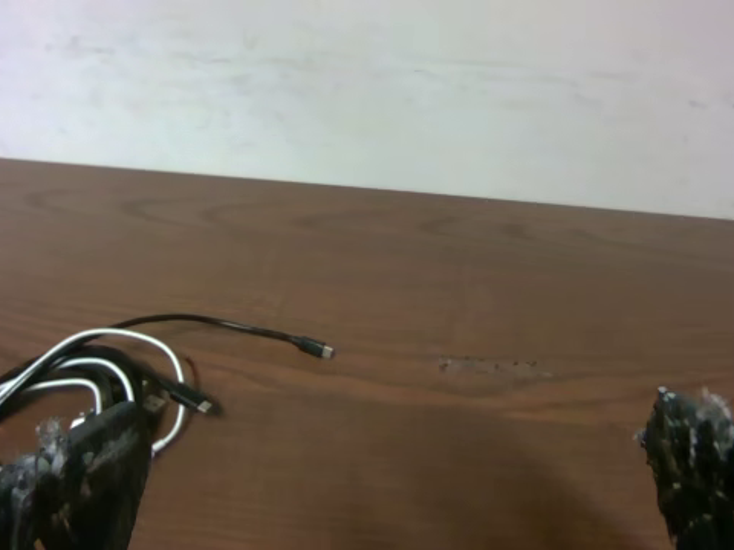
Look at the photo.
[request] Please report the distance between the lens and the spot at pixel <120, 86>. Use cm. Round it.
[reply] 59cm
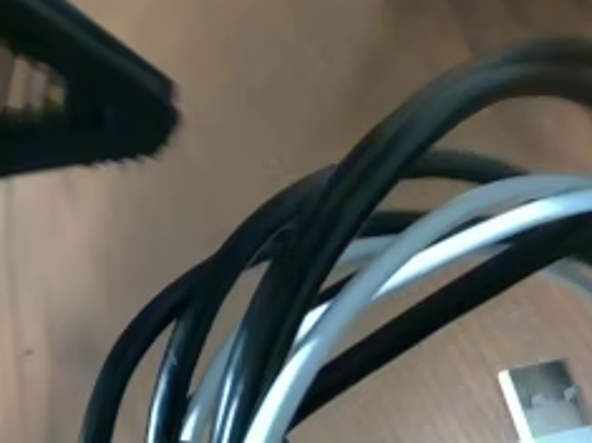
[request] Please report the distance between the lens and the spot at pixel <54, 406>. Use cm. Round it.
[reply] 37cm
